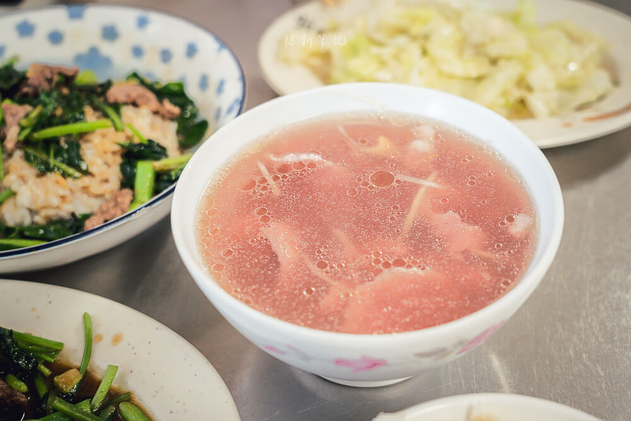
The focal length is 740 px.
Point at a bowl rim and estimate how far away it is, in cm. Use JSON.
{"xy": [370, 337], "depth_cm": 24.2}
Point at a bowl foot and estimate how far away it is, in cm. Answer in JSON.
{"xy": [365, 382], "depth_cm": 30.3}
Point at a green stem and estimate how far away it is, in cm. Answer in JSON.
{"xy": [85, 349], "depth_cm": 32.1}
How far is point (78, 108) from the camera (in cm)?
45.2
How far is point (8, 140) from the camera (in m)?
0.43
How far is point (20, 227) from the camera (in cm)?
39.8
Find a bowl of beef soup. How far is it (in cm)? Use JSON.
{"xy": [367, 228], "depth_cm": 29.9}
